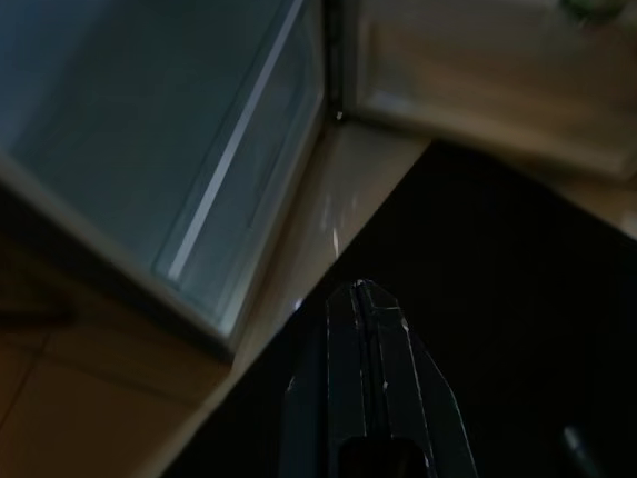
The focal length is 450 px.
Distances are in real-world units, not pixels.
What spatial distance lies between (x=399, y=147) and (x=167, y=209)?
1.655 feet

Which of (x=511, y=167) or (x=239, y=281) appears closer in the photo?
(x=239, y=281)

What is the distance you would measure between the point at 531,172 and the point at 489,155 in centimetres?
8.5

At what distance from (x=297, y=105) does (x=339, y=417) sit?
2.430 ft

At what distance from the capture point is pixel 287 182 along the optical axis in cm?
77.2

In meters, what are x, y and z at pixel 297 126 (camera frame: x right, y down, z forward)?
(-0.036, -0.194, 0.775)

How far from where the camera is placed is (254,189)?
27.41 inches

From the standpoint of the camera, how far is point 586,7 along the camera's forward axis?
0.435 metres

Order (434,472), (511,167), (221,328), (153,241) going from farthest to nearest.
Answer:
(511,167) > (221,328) > (153,241) > (434,472)

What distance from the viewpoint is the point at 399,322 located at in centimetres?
8.3

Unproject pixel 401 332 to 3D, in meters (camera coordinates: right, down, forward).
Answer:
(0.015, 0.017, 0.081)

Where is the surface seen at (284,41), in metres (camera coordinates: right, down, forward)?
(-0.046, -0.262, 0.596)

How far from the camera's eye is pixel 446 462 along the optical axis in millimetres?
62

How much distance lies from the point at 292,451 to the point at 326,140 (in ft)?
2.783

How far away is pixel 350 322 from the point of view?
0.280ft

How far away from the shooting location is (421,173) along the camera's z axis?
84.4cm

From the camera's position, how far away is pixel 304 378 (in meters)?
0.077

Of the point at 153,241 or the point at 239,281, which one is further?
the point at 239,281

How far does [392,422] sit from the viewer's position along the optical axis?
6.6cm

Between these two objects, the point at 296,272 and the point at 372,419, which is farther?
the point at 296,272

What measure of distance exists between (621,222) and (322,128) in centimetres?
58.1

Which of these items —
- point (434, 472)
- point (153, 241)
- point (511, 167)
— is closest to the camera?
point (434, 472)

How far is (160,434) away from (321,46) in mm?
680
